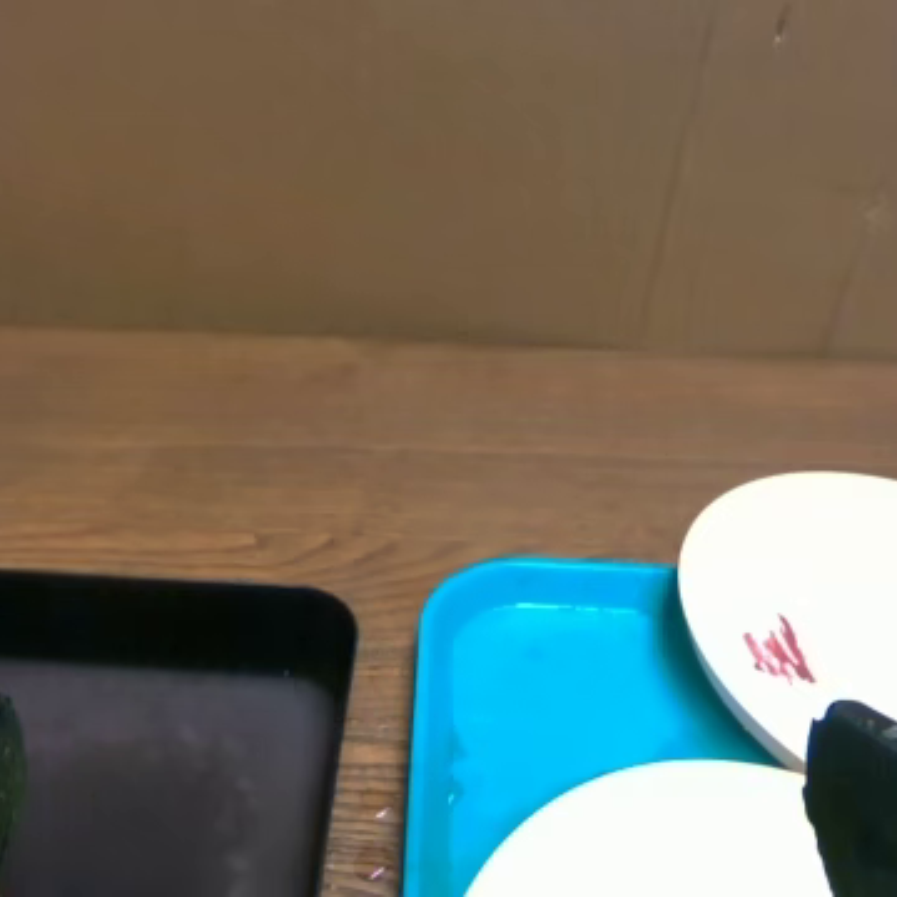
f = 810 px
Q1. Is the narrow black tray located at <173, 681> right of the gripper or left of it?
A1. Left.

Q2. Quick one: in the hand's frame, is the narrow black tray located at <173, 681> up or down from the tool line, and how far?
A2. 14.5 centimeters down.

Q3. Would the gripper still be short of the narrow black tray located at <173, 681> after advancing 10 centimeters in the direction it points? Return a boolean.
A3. True

